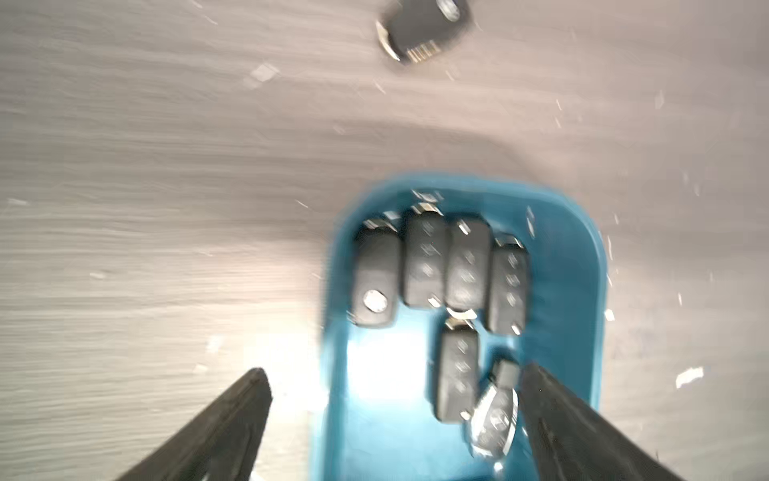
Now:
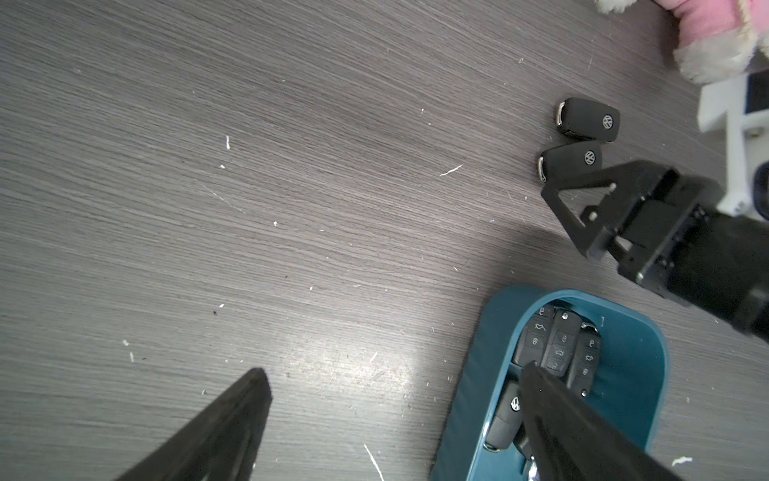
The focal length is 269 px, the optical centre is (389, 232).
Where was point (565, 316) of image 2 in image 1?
[466, 230]
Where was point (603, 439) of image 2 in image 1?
on the gripper
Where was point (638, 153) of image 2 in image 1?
[538, 0]
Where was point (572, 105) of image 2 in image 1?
out of view
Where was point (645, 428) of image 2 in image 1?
[591, 350]
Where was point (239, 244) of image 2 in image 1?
out of view
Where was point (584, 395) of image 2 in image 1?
[520, 326]
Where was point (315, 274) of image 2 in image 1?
[108, 256]
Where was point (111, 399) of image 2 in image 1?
out of view
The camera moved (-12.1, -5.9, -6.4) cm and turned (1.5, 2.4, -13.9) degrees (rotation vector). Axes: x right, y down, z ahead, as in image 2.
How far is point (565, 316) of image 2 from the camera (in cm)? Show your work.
Same point in image 1: (466, 230)
Lens distortion: small
With the camera's turn undone = (466, 230) rotated by (-1.5, -2.4, 13.9) degrees = (452, 254)
Shift in x = 452 - 565 = -113 px
Pixels from centre = 452 - 389 = 63 px
Depth = (focal length * move right - pixels from centre * move ahead) / shift = (269 * (-12.1) - 63 * (-6.4)) / (-113) = (-3254.9 - (-403.2)) / (-113) = -2851.7 / (-113) = 25.2 cm
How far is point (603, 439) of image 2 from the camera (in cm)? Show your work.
Same point in image 1: it moves with the camera, so can't triangulate
Depth by eye: about 6.3 cm
